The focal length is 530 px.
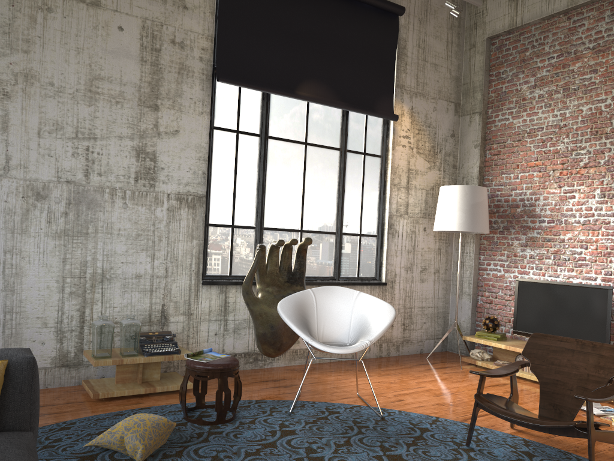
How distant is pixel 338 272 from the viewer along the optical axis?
259 inches

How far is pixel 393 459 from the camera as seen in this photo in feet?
11.7

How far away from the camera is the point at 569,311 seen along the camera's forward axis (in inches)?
231

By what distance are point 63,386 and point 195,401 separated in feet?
4.19

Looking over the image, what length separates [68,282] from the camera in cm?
485

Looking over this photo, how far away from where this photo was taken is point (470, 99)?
292 inches

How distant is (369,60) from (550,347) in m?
4.09

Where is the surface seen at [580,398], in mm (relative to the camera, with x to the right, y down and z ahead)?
(1670, 922, 3243)

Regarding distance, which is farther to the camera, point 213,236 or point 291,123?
point 291,123

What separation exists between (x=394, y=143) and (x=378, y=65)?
38.8 inches

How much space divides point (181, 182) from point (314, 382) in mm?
2459

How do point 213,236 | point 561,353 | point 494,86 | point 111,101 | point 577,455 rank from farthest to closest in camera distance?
point 494,86 > point 213,236 > point 111,101 > point 561,353 > point 577,455

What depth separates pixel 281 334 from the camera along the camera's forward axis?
211 inches

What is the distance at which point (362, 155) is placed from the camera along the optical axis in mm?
6766

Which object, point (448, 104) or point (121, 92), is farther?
point (448, 104)

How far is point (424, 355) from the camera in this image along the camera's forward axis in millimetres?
7208

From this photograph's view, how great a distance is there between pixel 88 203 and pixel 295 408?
2649mm

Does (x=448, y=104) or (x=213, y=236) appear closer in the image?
(x=213, y=236)

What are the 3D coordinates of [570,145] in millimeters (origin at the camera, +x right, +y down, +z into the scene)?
(3112, -1205, 6277)

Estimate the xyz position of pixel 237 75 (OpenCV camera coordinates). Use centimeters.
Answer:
(-74, -183, 565)

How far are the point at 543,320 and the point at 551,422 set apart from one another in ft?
9.87

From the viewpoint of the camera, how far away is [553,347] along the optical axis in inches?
166

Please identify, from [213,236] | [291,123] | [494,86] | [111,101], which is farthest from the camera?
[494,86]
